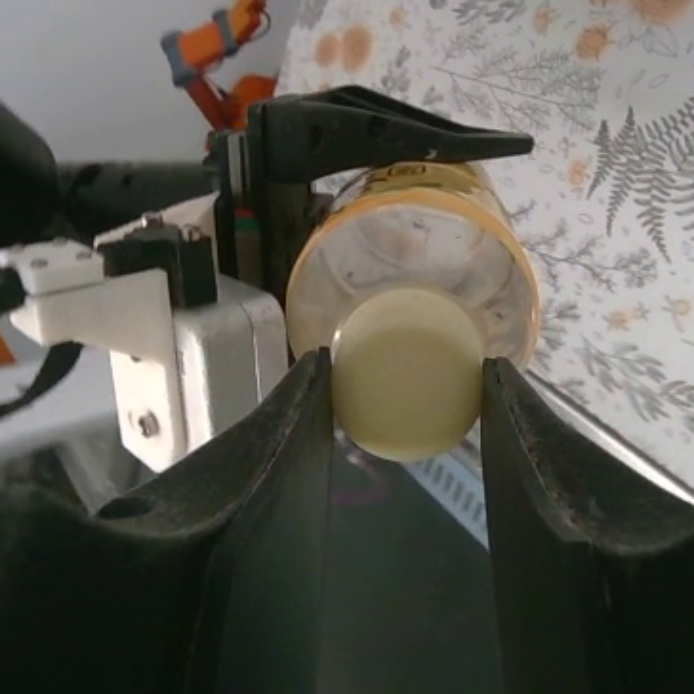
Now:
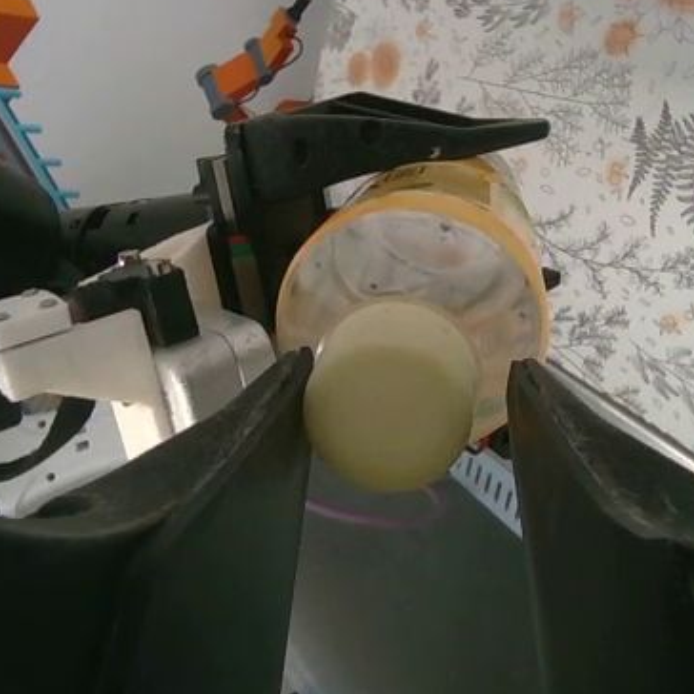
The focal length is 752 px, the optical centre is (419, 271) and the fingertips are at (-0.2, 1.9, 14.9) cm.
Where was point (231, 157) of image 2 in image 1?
[250, 134]
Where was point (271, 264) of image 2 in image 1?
[272, 240]
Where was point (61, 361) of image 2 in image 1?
[91, 312]
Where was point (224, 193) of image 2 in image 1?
[234, 167]
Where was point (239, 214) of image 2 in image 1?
[248, 189]
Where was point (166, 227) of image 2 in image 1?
[164, 193]
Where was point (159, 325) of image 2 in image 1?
[182, 287]
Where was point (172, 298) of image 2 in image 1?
[198, 263]
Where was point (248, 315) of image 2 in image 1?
[258, 287]
